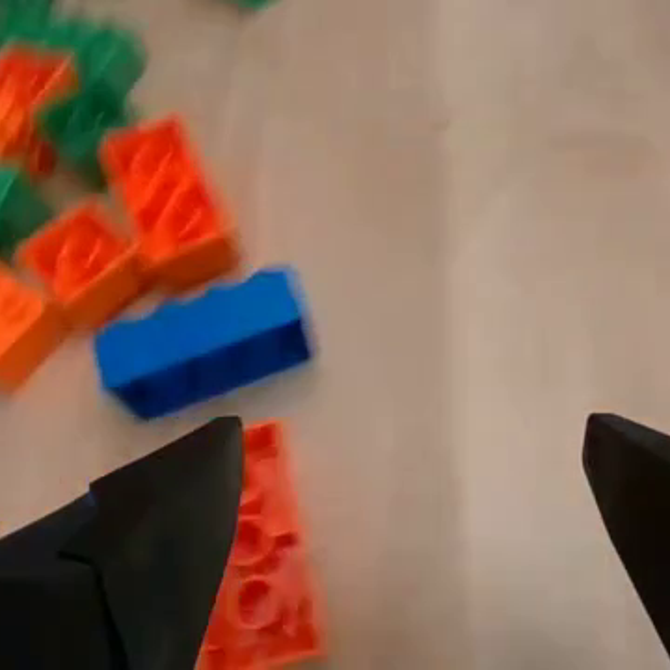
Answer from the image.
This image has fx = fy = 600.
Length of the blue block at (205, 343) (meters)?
0.066m
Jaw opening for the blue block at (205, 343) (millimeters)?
35mm
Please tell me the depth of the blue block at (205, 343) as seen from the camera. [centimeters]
18.6cm
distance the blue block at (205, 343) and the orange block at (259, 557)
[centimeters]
6.5cm
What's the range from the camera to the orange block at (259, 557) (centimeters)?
16.6cm
